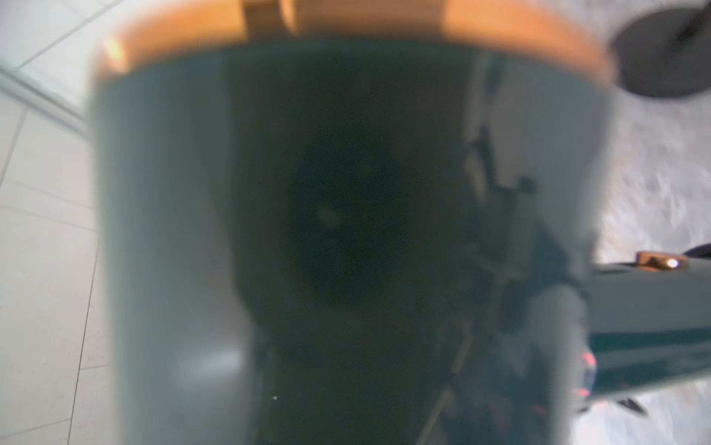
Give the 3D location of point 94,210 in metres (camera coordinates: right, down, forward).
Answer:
(-0.417, -0.035, 0.413)

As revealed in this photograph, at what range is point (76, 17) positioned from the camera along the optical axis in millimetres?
370

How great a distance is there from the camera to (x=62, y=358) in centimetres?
34.6

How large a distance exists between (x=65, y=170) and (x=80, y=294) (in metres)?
0.182

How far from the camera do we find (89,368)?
371mm

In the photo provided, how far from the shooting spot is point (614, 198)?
0.890 feet

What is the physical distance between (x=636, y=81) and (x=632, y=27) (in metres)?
0.079

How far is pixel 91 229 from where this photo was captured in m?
0.404

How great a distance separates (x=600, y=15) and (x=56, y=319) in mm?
837

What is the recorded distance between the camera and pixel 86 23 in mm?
378

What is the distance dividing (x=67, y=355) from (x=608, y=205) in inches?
28.09

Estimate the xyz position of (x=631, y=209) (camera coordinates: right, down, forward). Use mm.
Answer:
(305, -23, 264)

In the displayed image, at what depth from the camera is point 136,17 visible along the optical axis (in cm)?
37.1

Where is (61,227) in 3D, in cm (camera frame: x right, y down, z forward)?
(-42.4, -0.8, 37.0)

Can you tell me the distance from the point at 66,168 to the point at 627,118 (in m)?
0.768

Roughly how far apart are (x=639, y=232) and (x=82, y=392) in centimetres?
72.9

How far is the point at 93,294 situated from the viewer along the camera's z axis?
15.42 inches

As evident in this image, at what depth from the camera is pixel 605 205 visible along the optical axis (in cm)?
26.9
